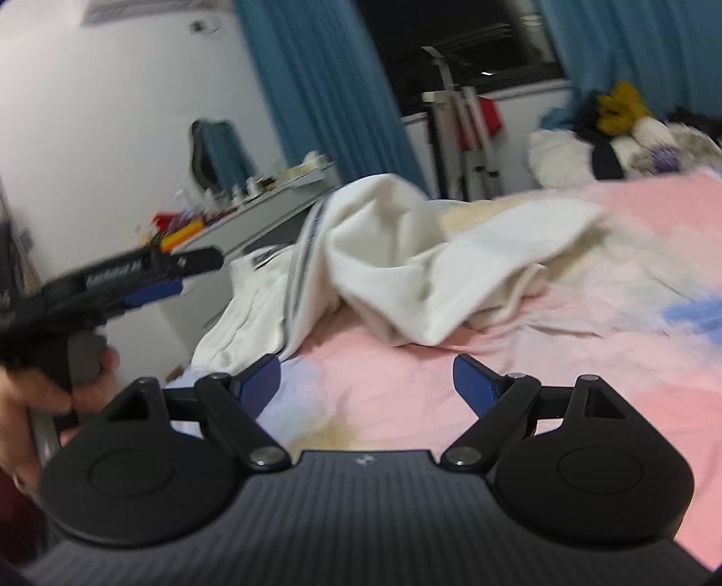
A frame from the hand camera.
deeper of the spot at [110, 253] and the spot at [340, 177]: The spot at [340, 177].
estimated depth of the spot at [465, 58]: 1.6 m.
the spot at [424, 14] camera distance: 1.5 m.
camera proximity the spot at [323, 54] vs the spot at [103, 197]: The spot at [103, 197].
the spot at [599, 91] depth value: 1.1 m.
est. distance the spot at [599, 91] to the spot at [323, 54]: 1.6 m.
